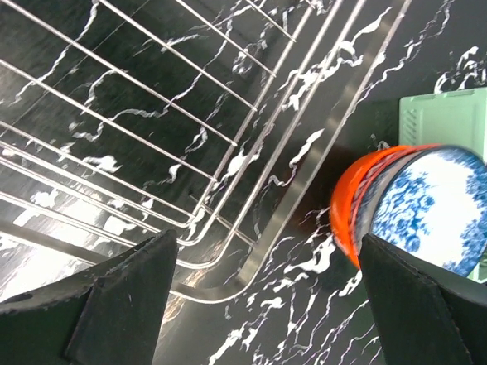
### With the blue-and-white bowl at [436, 207] fixed, is moving the gripper to the right what it would take to align them?
Yes.

### If we want the gripper farther from the dish rack at [31, 237], do we nudge it right or left?
Right.

### Moving 4 centimeters along the pointing direction, do the gripper's fingertips undershoot the blue-and-white bowl at [436, 207]?
Yes.

